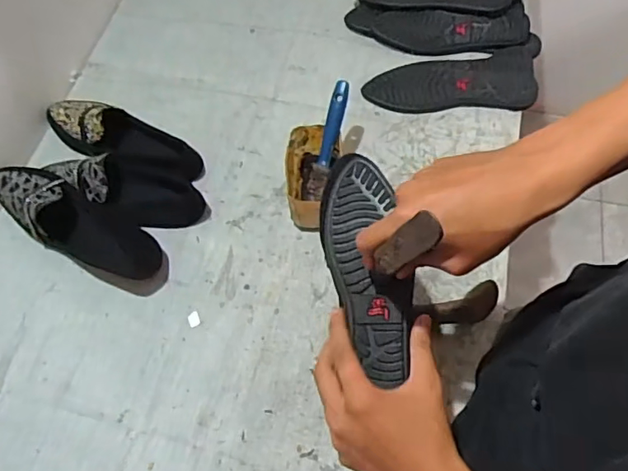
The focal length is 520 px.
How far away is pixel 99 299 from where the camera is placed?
0.646 m

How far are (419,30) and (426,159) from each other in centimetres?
22.7

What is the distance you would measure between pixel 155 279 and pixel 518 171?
461 millimetres

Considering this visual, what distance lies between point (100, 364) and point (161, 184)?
0.793 ft

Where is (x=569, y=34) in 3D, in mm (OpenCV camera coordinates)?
(689, -542, 1412)

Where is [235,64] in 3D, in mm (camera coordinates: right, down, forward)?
(-126, -273, 834)

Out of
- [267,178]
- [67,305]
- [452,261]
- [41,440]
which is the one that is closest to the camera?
[452,261]

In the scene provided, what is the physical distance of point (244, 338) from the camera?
2.051 feet

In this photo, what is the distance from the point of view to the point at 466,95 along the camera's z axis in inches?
29.89

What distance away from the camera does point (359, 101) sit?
78.3cm

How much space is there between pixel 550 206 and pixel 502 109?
1.473 feet

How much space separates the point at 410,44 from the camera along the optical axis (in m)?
0.819

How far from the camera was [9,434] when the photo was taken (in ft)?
1.888

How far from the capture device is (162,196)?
2.287 feet

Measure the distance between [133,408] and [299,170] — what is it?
36.7 centimetres

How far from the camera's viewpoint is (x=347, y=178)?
0.489 metres

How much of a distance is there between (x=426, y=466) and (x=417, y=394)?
2.06 inches

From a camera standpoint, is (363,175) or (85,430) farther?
(85,430)

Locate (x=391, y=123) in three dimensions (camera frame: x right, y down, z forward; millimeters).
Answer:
(112, -162, 757)

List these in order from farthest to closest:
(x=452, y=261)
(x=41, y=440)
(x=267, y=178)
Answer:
(x=267, y=178), (x=41, y=440), (x=452, y=261)

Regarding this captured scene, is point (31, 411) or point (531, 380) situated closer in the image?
point (531, 380)

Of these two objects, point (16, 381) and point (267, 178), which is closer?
point (16, 381)

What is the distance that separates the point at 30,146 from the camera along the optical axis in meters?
0.870
